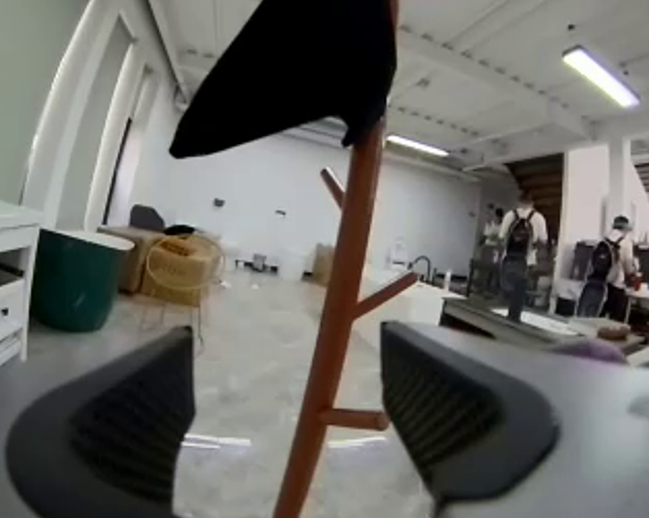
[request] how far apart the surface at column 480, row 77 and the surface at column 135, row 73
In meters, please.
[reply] 3.619 m
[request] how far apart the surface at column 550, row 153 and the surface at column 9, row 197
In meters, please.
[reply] 6.175 m
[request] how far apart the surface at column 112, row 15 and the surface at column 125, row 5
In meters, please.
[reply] 0.227 m
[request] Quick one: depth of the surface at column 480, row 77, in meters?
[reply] Depth: 2.619 m.
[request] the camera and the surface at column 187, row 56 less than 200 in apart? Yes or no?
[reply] yes
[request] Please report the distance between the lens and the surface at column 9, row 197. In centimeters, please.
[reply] Depth: 143.0 cm.
